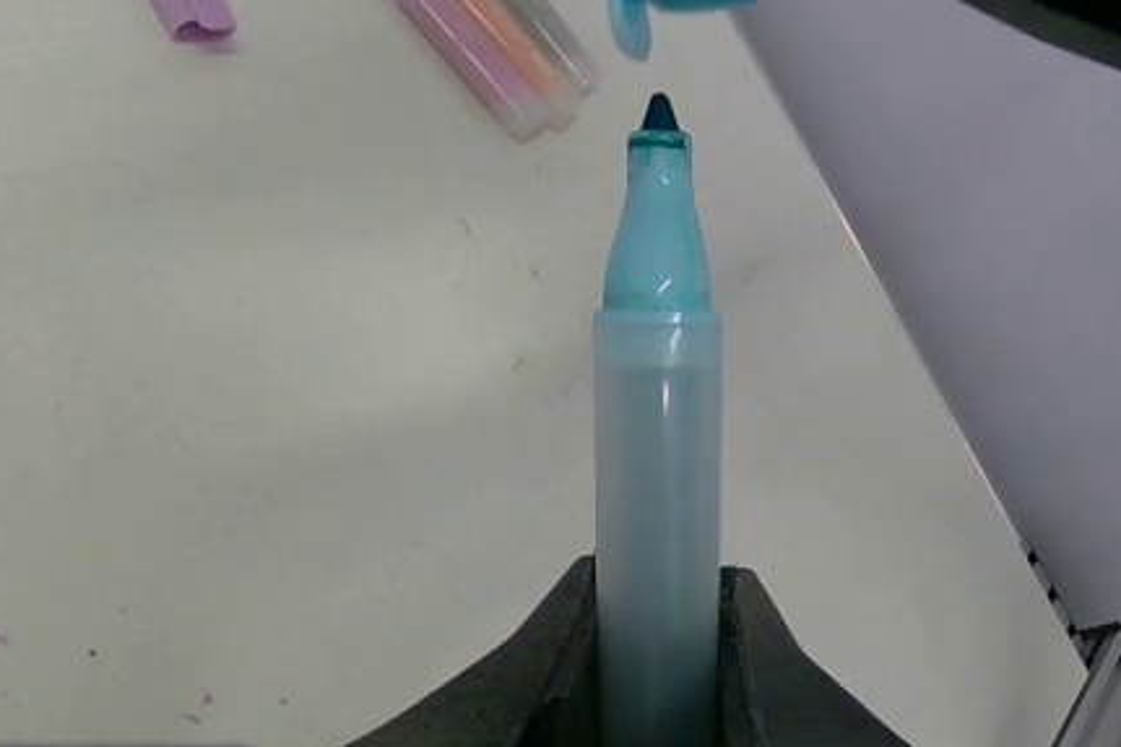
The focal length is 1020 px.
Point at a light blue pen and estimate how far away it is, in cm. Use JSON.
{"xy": [654, 326], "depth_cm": 10.9}
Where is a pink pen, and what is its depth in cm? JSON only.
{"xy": [430, 3], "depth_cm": 44.8}
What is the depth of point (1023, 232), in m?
0.649
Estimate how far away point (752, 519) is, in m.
0.498
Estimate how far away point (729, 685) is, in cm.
10.3
